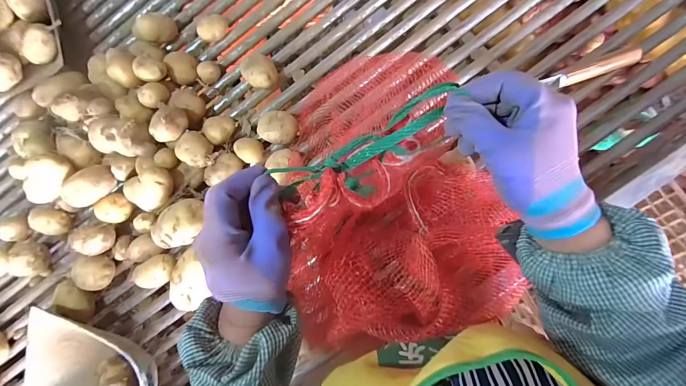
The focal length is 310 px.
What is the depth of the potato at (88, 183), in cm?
50.1
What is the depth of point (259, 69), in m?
0.486
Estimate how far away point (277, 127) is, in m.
0.472
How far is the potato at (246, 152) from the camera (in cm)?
50.5
